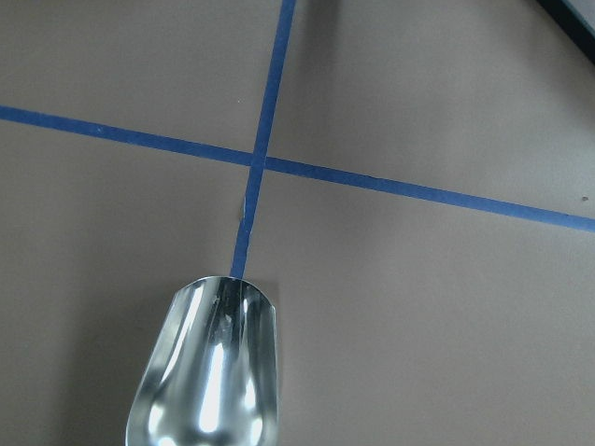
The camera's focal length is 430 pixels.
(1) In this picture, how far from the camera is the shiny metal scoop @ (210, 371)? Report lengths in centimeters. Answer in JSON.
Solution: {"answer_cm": 29.5}
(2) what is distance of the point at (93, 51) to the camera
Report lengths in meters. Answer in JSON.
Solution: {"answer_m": 0.316}
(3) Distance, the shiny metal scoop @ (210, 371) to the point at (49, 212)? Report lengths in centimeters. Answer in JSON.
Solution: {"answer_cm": 16.4}
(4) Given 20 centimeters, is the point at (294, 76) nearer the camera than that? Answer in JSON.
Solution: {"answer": false}
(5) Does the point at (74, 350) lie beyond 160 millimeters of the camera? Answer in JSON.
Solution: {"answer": true}
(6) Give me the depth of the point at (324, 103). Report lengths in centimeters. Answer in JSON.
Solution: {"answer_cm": 32.7}
